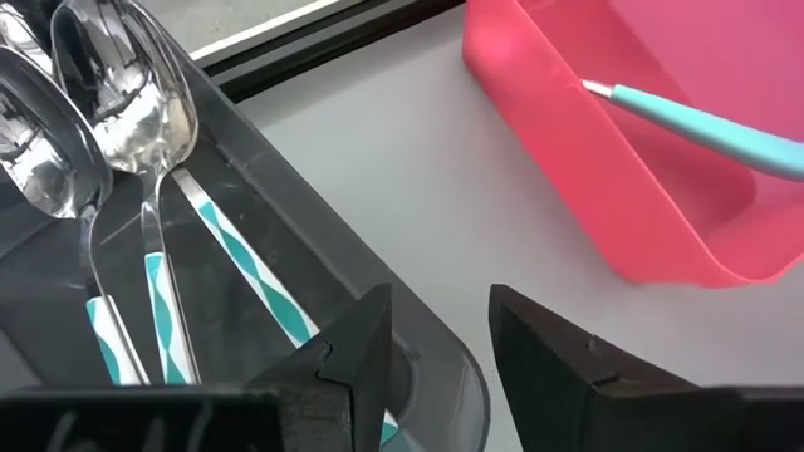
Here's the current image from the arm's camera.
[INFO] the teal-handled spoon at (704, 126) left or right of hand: Right
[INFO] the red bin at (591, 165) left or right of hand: Right
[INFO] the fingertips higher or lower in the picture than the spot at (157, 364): Higher
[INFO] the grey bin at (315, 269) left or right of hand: Left
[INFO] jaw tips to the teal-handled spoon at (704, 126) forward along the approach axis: 11 cm
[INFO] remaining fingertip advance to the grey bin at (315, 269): 8 cm
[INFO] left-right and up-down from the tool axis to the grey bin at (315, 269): Left by 5 cm and down by 3 cm
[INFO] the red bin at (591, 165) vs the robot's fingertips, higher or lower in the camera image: Higher
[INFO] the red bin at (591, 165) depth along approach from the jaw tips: 8 cm
